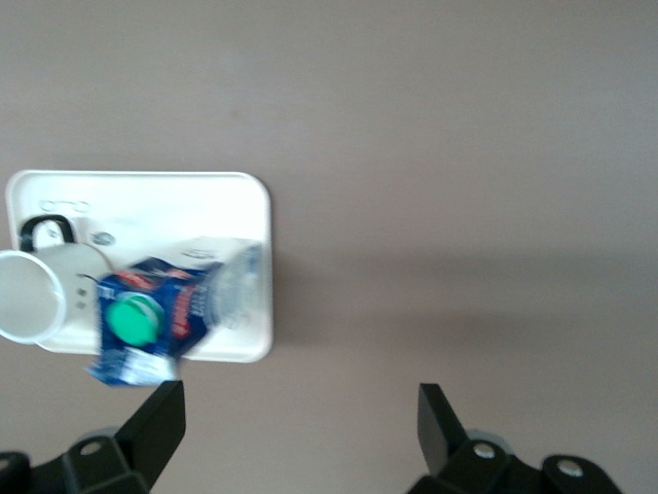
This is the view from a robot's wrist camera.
[request] Is the spot at (154, 309) less than 20 inches out from the lens?
[reply] Yep
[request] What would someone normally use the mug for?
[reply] It is normally used for drinking hot drinks such as coffee or tea.
[request] Estimate the distance from the camera to pixel (113, 36).
[reply] ~16.9 inches
[request] What is the depth value of the cup at (32, 293)?
[reply] ~17.1 inches
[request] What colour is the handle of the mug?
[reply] Black
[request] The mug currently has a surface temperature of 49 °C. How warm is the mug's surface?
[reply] The mug's surface is at 49 °C.
[request] What's the depth to the tray at (185, 201)?
[reply] ~17.6 inches
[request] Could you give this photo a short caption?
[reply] Items gathered on a tray
